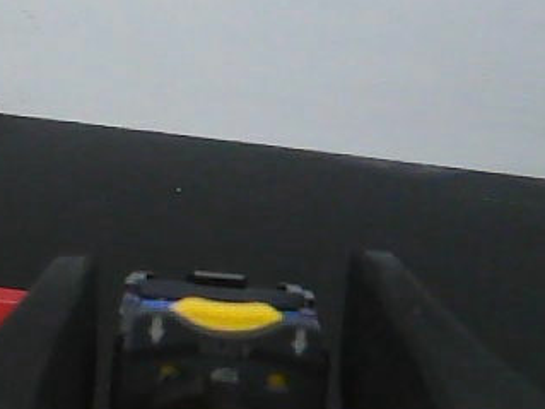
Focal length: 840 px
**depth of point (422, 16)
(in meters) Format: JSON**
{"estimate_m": 0.832}

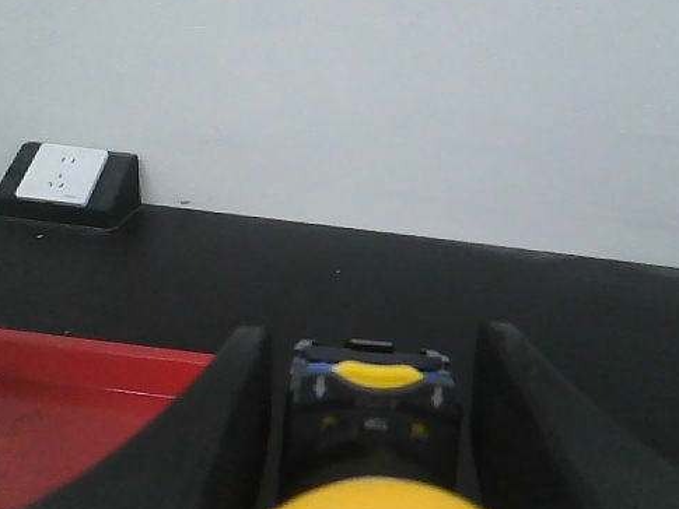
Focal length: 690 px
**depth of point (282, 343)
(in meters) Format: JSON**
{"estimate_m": 0.657}

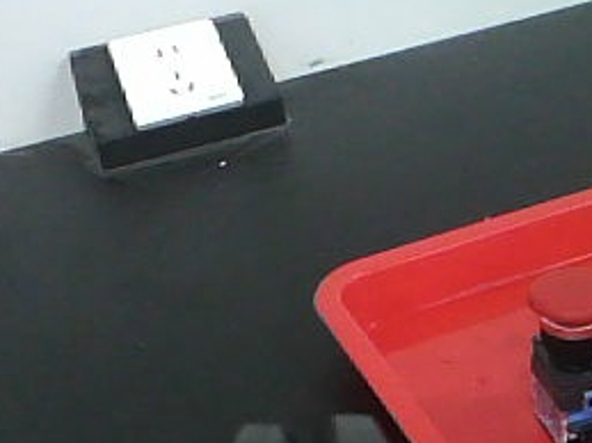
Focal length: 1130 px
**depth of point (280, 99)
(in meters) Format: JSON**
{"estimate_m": 0.862}

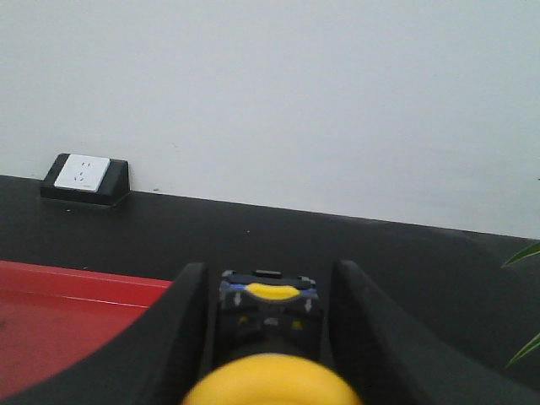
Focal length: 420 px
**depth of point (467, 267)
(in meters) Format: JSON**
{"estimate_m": 0.743}

